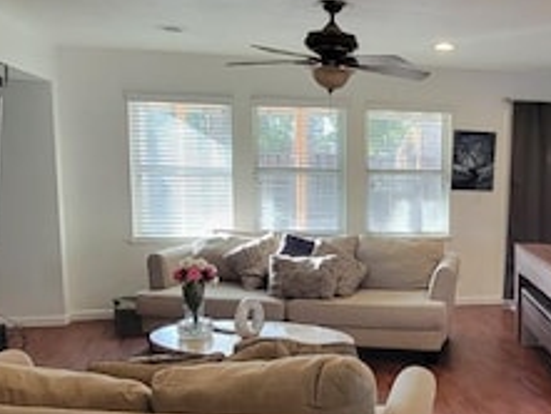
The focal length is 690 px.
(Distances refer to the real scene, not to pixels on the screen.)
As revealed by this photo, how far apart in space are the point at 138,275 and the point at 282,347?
4.32 metres

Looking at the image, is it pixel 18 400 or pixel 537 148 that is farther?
pixel 537 148

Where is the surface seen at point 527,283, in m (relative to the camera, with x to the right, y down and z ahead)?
(1.93, 0.58, 5.03)

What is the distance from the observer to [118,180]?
245 inches

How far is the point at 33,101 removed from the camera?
5927 millimetres

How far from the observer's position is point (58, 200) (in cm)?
596

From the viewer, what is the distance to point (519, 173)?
628cm

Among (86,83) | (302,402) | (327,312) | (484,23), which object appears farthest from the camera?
(86,83)

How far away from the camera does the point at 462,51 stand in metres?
5.20

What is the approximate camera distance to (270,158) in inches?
248

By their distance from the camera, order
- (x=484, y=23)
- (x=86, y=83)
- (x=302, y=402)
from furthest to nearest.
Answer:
1. (x=86, y=83)
2. (x=484, y=23)
3. (x=302, y=402)

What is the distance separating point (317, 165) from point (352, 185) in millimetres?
360

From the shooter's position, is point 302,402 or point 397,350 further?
point 397,350

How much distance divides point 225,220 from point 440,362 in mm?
2467

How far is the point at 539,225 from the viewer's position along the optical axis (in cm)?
632

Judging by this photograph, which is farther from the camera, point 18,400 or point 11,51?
point 11,51

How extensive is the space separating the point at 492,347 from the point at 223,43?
302 cm

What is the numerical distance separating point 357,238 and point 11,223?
8.80 ft

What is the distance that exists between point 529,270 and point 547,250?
21 cm

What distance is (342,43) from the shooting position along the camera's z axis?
12.1 ft

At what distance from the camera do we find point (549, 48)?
191 inches

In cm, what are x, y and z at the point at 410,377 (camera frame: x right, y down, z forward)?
(48, 61, 241)

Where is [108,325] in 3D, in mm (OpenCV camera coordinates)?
(-1299, 978, 6003)
